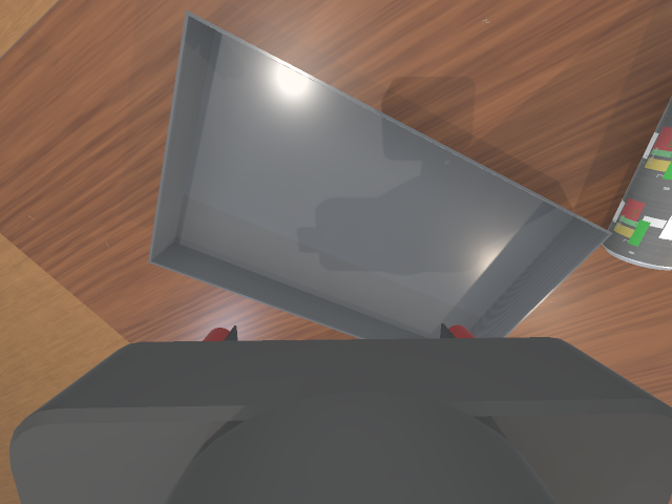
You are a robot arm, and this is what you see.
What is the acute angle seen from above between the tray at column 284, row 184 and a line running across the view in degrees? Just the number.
24
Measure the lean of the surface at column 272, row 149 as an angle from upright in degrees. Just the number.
90
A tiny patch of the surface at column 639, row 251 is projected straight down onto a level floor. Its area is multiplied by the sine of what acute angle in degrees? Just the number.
37
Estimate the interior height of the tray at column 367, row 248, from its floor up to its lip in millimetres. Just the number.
37
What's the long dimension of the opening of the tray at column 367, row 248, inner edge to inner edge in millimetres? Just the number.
318
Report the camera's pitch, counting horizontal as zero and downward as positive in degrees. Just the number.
62
